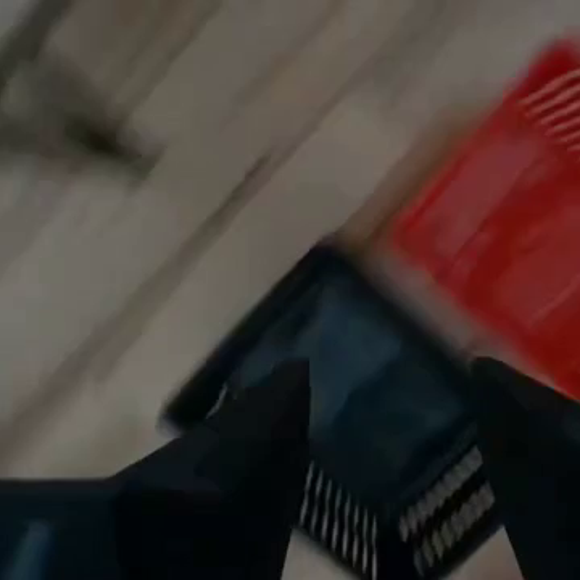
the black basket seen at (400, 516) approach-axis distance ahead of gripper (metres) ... 0.142
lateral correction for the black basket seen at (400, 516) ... right
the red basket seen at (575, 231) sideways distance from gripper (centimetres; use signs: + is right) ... 11.0
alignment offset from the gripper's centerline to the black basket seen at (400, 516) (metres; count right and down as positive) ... (0.017, 0.167)
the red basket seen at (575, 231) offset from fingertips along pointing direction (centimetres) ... 17.9
